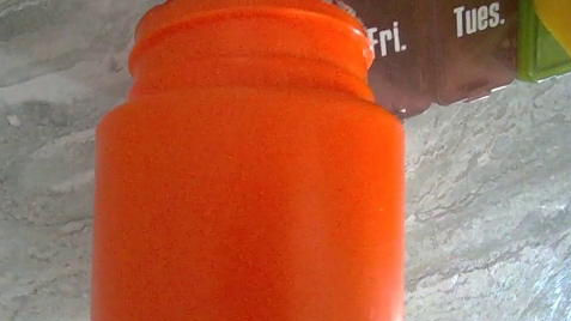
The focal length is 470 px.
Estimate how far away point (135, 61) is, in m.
0.07
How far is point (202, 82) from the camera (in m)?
0.07
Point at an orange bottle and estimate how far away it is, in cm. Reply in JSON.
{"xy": [247, 255], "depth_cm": 6.0}
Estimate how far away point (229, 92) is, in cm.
6.1
